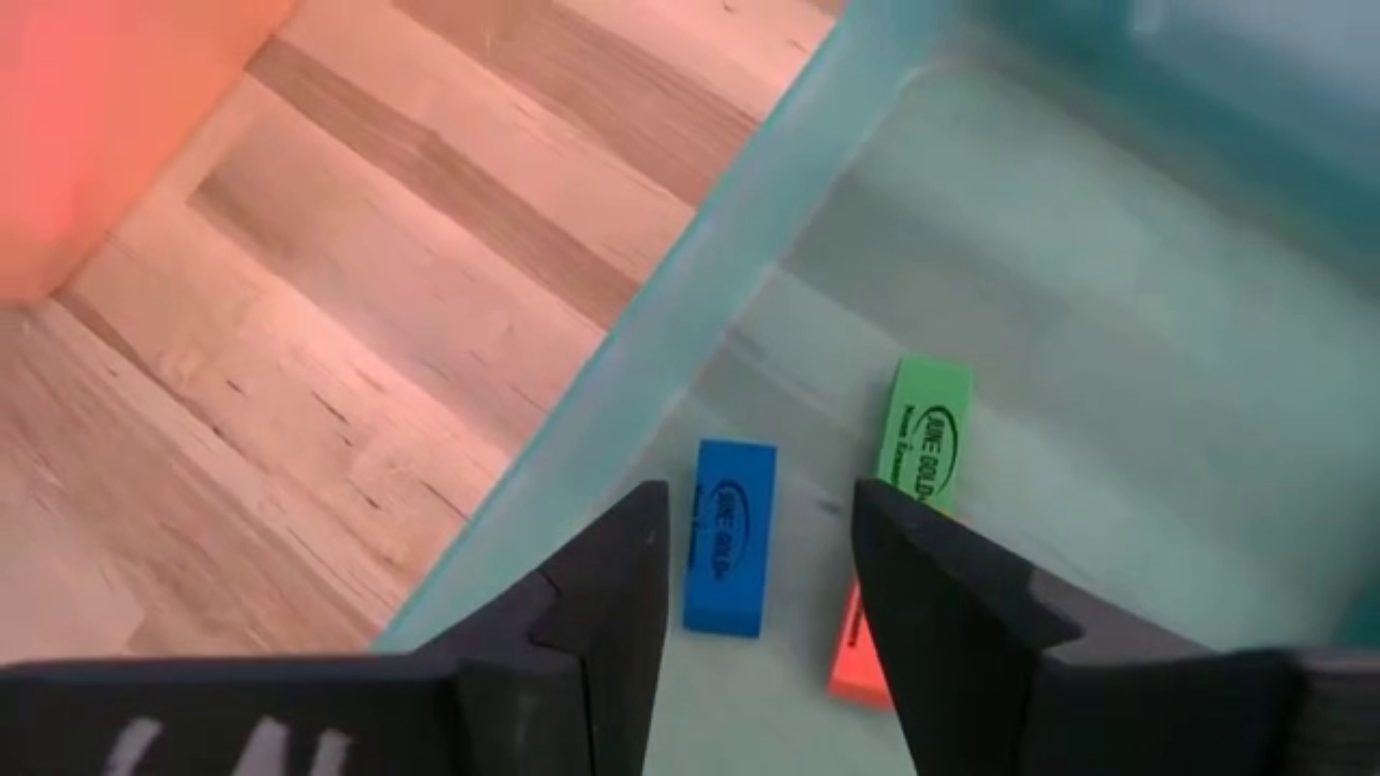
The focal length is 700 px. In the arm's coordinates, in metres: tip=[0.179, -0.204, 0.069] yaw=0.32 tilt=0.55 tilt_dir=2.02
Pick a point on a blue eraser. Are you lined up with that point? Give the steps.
Blue eraser: pixel (729, 537)
Where the gripper would land: (769, 514)
Gap right in the picture ≈ -0.009 m
Gap up in the picture ≈ -0.006 m
Picture right, in the arm's axes = (cos(yaw), sin(yaw)) = (cos(0.32), sin(0.32)) = (0.949, 0.315)
Picture up, in the arm's axes = (-sin(yaw), cos(yaw)) = (-0.315, 0.949)
Move = gap right × picture right + gap up × picture up = -0.009 × (0.949, 0.315) + (-0.006) × (-0.315, 0.949) = (-0.007, -0.009) m
New position = tip + move = (0.179, -0.204) + (-0.007, -0.009) = (0.172, -0.213) m
Distance to move = √((-0.007)² + (-0.009)²) = 0.011 m
Lined up (within 0.02 m)? 0.011 < 0.02, so yes
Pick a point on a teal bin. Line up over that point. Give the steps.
Teal bin: pixel (645, 440)
Where the gripper would land: (769, 514)
Gap right in the picture ≈ -0.033 m
Gap up in the picture ≈ 0.020 m
Picture right, in the arm's axes = (cos(yaw), sin(yaw)) = (cos(0.32), sin(0.32)) = (0.949, 0.315)
Picture up, in the arm's axes = (-sin(yaw), cos(yaw)) = (-0.315, 0.949)
Move = gap right × picture right + gap up × picture up = -0.033 × (0.949, 0.315) + 0.020 × (-0.315, 0.949) = (-0.038, 0.009) m
New position = tip + move = (0.179, -0.204) + (-0.038, 0.009) = (0.141, -0.195) m
Distance to move = √((-0.038)² + 0.009²) = 0.039 m
Already lined up (within 0.02 m)? 0.039 ≥ 0.02, so no
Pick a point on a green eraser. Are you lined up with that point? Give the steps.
Green eraser: pixel (923, 434)
Where the gripper would land: (769, 514)
Gap right in the picture ≈ 0.040 m
Gap up in the picture ≈ 0.020 m
Picture right, in the arm's axes = (cos(yaw), sin(yaw)) = (cos(0.32), sin(0.32)) = (0.949, 0.315)
Picture up, in the arm's axes = (-sin(yaw), cos(yaw)) = (-0.315, 0.949)
Move = gap right × picture right + gap up × picture up = 0.040 × (0.949, 0.315) + 0.020 × (-0.315, 0.949) = (0.032, 0.032) m
New position = tip + move = (0.179, -0.204) + (0.032, 0.032) = (0.211, -0.172) m
Distance to move = √(0.032² + 0.032²) = 0.045 m
Lined up (within 0.02 m)? 0.045 ≥ 0.02, so no
